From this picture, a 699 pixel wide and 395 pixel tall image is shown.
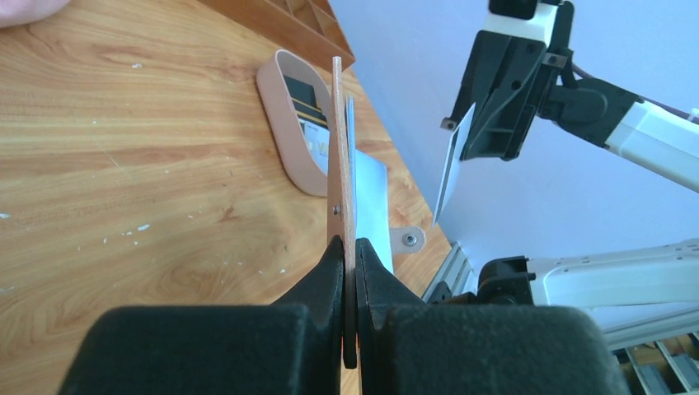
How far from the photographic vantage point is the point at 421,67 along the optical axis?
2.504 feet

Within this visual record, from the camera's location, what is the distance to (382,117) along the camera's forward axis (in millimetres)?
819

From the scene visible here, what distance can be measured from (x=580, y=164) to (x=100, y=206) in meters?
0.753

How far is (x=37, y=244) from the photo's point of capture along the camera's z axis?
0.191 metres

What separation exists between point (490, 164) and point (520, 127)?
0.445 m

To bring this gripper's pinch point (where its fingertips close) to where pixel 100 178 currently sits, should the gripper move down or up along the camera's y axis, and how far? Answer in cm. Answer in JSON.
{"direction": "up", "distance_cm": 3.3}

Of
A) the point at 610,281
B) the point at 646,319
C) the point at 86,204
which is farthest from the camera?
the point at 646,319

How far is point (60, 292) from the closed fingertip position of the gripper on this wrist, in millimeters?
166

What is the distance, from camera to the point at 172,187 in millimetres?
275

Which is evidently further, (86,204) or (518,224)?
(518,224)

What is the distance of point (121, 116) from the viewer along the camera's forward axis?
267 mm

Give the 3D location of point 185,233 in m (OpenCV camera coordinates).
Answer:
(-0.128, 0.024, 0.267)

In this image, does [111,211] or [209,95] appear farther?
[209,95]

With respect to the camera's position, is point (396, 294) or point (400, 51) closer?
point (396, 294)

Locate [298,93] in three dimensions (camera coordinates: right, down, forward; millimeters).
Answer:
(-74, -140, 461)

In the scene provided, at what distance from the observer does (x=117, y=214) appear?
232 mm

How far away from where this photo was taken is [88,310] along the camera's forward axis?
19.6cm

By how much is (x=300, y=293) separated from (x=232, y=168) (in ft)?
0.901

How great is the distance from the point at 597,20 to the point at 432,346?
79.9 cm

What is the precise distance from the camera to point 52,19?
25.9 centimetres

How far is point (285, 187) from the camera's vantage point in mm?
391

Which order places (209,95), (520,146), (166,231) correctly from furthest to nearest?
(209,95) → (520,146) → (166,231)

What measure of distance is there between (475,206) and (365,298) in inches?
29.17

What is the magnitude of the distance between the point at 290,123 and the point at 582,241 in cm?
63.6

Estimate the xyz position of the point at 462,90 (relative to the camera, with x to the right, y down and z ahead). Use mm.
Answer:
(97, -100, 323)

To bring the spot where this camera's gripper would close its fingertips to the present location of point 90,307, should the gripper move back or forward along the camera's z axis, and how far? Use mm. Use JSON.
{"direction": "forward", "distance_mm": 48}

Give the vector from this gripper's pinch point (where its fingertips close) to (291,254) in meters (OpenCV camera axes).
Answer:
(-0.062, 0.034, 0.199)
